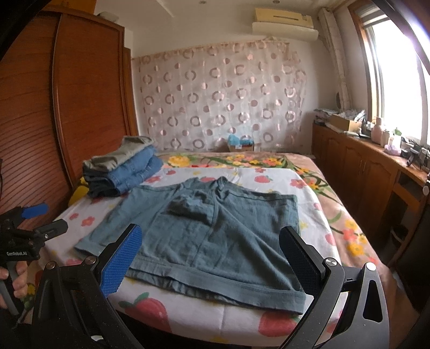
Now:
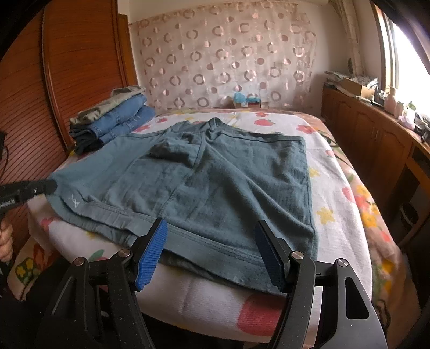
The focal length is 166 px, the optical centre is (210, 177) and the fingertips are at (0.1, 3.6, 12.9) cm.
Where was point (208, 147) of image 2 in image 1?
[221, 208]
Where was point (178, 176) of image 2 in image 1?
[201, 233]
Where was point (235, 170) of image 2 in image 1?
[246, 229]
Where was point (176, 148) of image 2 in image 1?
[195, 208]
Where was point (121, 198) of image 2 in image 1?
[154, 250]
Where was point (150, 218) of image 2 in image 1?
[186, 267]
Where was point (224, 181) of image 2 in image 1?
[238, 238]
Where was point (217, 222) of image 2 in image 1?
[236, 268]
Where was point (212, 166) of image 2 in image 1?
[227, 226]
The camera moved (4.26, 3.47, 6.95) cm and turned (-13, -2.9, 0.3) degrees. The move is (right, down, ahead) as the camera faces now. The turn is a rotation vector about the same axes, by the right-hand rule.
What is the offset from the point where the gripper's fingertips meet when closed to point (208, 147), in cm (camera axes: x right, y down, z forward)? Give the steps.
In image 1: (221, 208)
Lens distortion: small
Without the rotation = (221, 208) rotated by (13, 2.9, -0.3) degrees = (229, 170)
Shift in y = 170 - 147 = 23 px
Pixels from centre = 170 - 177 = -7 px
Depth = (focal length * move down - pixels from centre * move ahead) / shift = (166 * 3.47 - (-7) * 6.95) / 23 = (576.02 - (-48.65)) / 23 = 624.67 / 23 = 27.2 cm
Right of the camera = (x - centre x) * depth / focal length = (208 - 210) * 27.2 / 166 = -0.3 cm
Down from the camera = (y - centre y) * depth / focal length = (147 - 177) * 27.2 / 166 = -4.9 cm
From the fingertips = (right, down, depth) - fingertips = (-0.3, -4.9, 27.2) - (0.1, 3.6, 12.9) = (-0.4, -8.5, 14.3) cm
Would the fingertips close on that exact spot? no
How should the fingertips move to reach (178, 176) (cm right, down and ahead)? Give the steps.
In image 1: (201, 233)
Lens distortion: small
Without the rotation = (201, 233) rotated by (13, 2.9, -0.3) degrees = (210, 193)
Shift in x = 210 - 178 = 32 px
Pixels from centre = 210 - 210 = 0 px
Depth = (focal length * move right - pixels from centre * move ahead) / shift = (166 * 4.26 - 0 * 6.95) / 32 = (707.16 - 0) / 32 = 707.16 / 32 = 22.1 cm
Right of the camera = (x - centre x) * depth / focal length = (178 - 210) * 22.1 / 166 = -4.3 cm
Down from the camera = (y - centre y) * depth / focal length = (176 - 177) * 22.1 / 166 = -0.1 cm
From the fingertips = (right, down, depth) - fingertips = (-4.3, -0.1, 22.1) - (0.1, 3.6, 12.9) = (-4.4, -3.7, 9.2) cm
Would the fingertips close on that exact spot? no
